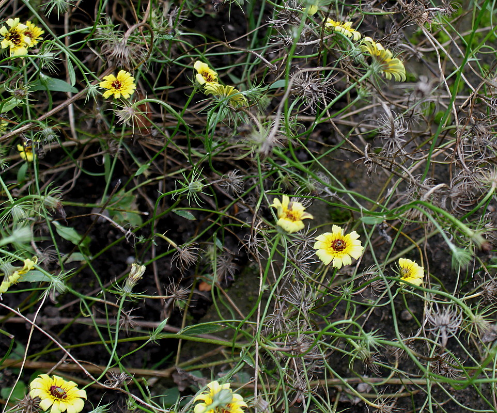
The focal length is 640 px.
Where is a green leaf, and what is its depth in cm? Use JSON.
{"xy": [52, 85], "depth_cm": 37.5}
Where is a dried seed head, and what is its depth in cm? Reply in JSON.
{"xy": [392, 134], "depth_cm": 34.7}
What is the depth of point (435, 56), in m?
0.486
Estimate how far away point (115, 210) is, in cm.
40.6
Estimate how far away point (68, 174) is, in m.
0.429
